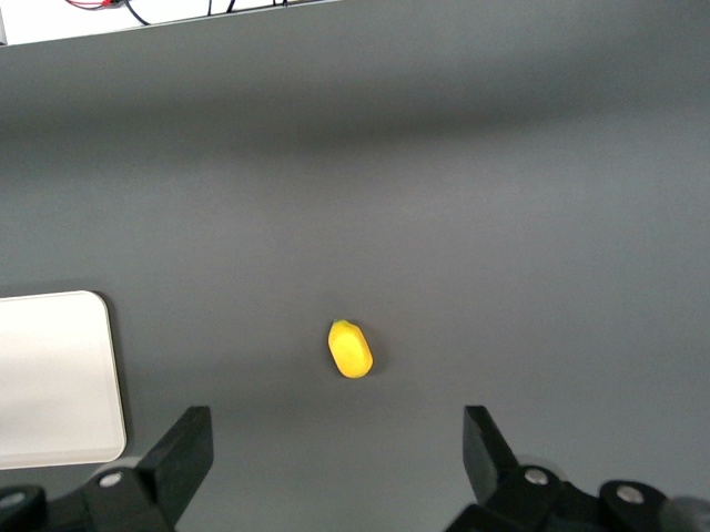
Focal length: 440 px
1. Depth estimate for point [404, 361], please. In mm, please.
590 millimetres
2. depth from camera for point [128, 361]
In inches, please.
24.5 inches
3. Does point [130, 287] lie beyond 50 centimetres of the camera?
yep
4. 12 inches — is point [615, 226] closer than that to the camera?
nope
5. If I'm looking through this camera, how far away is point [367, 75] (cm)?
56.4 centimetres
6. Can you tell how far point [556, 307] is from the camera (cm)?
57.2 centimetres
